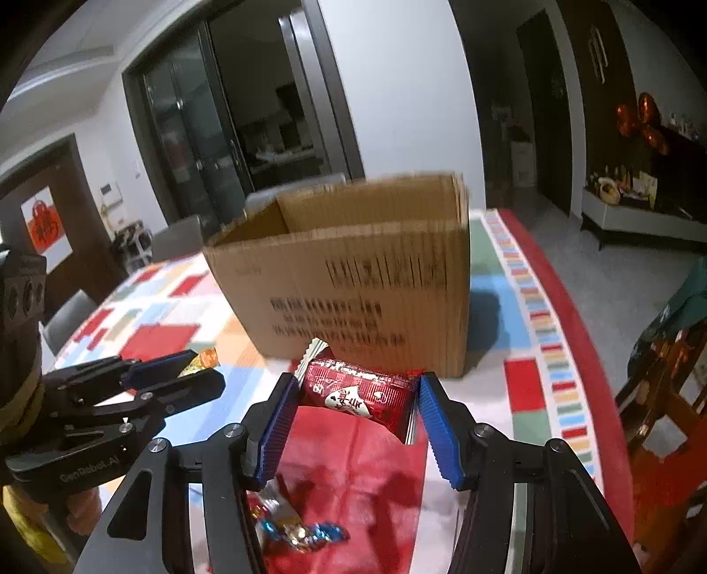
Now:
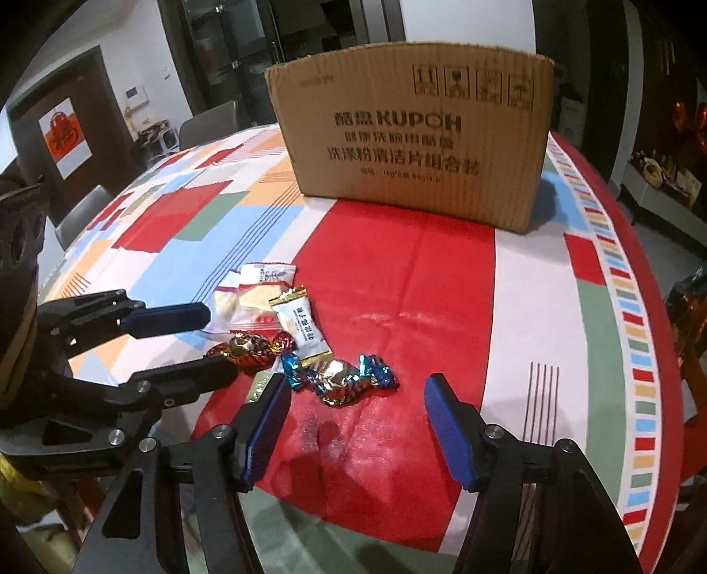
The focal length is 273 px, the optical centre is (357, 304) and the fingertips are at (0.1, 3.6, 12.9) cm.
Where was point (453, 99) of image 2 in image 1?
[368, 288]
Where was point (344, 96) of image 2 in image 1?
[273, 285]
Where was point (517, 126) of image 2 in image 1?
[433, 303]
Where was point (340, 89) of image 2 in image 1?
[269, 280]
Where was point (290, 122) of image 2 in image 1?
[235, 301]
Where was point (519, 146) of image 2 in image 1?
[439, 319]
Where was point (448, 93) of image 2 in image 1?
[363, 284]
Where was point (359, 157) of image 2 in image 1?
[301, 335]
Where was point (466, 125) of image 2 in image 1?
[386, 309]
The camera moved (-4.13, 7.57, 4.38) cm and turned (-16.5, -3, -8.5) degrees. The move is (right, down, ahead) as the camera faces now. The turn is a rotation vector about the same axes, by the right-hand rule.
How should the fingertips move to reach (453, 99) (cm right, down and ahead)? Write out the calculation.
Same point in image 1: (368, 288)
Lens distortion: too large to triangulate
Estimated depth ≈ 13.7 cm
Right of the camera ≈ 6.4 cm
Down from the camera ≈ -13.8 cm
Offset = (right, down, depth) − fingertips = (6.4, -13.8, 13.7) − (0.1, 3.6, 12.9) = (6.3, -17.4, 0.8) cm
Would the fingertips close on that exact spot? no
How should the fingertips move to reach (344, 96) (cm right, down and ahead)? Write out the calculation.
Same point in image 1: (273, 285)
Lens distortion: too large to triangulate
Estimated depth ≈ 16.7 cm
Right of the camera ≈ -1.0 cm
Down from the camera ≈ -16.2 cm
Offset = (right, down, depth) − fingertips = (-1.0, -16.2, 16.7) − (0.1, 3.6, 12.9) = (-1.1, -19.8, 3.8) cm
Would the fingertips close on that exact spot? no
